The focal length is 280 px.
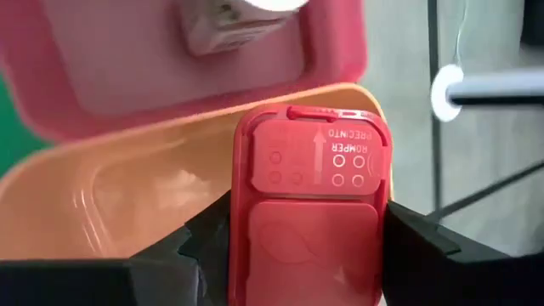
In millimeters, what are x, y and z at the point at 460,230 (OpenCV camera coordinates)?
(1269, 527, 1902)

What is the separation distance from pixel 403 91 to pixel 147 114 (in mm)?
1448

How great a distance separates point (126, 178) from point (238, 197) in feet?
0.479

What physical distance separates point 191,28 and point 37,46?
0.272 ft

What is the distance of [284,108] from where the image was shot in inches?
3.25

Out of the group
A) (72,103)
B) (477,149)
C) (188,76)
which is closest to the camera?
(72,103)

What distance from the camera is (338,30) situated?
7.44 inches

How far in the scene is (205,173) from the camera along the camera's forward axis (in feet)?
0.708

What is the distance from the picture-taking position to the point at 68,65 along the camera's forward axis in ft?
0.547

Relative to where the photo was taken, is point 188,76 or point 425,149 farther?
point 425,149

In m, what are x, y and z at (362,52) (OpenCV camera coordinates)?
(0.056, -0.067, 0.180)

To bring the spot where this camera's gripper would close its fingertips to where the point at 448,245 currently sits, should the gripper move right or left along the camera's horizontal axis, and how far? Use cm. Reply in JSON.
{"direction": "right", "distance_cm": 2.8}

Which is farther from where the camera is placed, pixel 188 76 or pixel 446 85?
pixel 446 85

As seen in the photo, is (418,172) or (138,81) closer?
(138,81)

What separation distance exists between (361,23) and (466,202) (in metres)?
2.148

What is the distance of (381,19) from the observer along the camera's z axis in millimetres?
1268

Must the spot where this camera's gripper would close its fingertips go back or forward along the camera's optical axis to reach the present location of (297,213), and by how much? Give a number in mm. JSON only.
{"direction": "back", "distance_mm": 31}

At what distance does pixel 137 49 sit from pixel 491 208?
100.87 inches

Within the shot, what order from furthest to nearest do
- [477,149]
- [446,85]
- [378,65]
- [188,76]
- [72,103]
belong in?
[477,149] > [446,85] > [378,65] > [188,76] > [72,103]

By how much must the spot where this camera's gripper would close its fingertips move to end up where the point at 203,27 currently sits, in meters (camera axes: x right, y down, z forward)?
(-0.050, -0.086, 0.038)

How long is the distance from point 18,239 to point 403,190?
165.0 centimetres

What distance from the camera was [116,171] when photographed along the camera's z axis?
18.9 centimetres

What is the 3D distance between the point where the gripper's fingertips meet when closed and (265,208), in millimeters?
34

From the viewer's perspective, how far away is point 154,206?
0.203 m

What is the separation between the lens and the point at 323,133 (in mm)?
80

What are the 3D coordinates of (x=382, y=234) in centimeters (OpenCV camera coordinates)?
(3.1, 2.4, 8.3)

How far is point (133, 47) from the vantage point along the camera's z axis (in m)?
0.182
